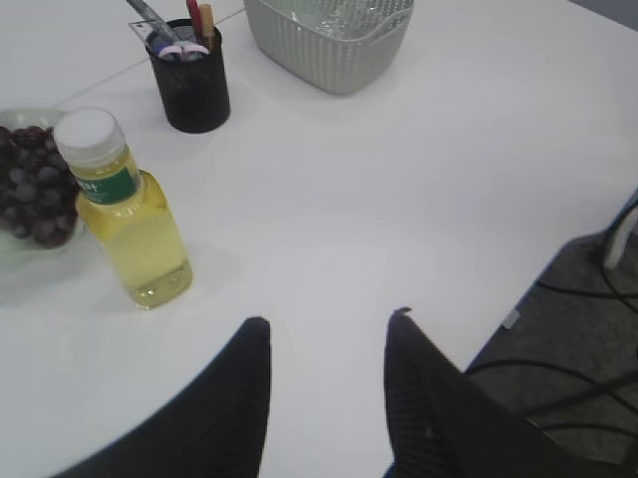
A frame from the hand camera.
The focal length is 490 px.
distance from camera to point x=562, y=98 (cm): 63.8
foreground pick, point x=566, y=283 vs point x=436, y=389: point x=436, y=389
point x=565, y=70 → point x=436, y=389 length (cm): 70.3
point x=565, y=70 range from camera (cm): 66.9
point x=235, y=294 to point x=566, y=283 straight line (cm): 109.5
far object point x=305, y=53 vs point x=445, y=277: point x=305, y=53
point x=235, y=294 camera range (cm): 47.4
